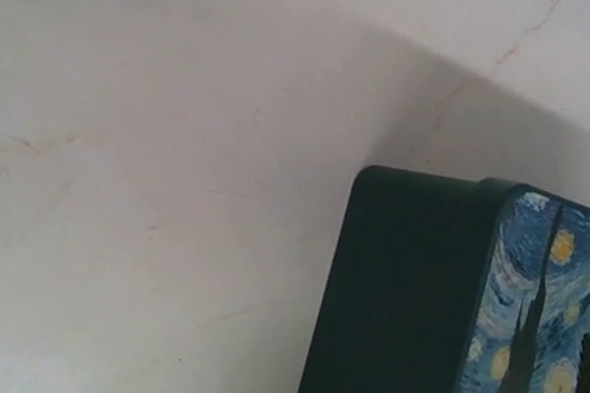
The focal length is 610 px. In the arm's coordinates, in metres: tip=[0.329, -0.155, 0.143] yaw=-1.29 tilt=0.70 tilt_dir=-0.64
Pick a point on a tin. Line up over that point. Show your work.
Tin: pixel (511, 381)
Where the gripper would land: (64, 233)
Gap right in the picture ≈ 0.130 m
Gap up in the picture ≈ -0.055 m
Picture right, in the arm's axes = (cos(yaw), sin(yaw)) = (cos(-1.29), sin(-1.29)) = (0.277, -0.961)
Picture up, in the arm's axes = (-sin(yaw), cos(yaw)) = (0.961, 0.277)
Move = gap right · picture right + gap up · picture up = 0.130 · (0.277, -0.961) + (-0.055) · (0.961, 0.277) = (-0.017, -0.140) m
New position = tip + move = (0.329, -0.155) + (-0.017, -0.140) = (0.312, -0.295) m
Length of the move = √((-0.017)² + (-0.140)²) = 0.141 m
Lined up already (within 0.02 m)? 0.141 ≥ 0.02, so no
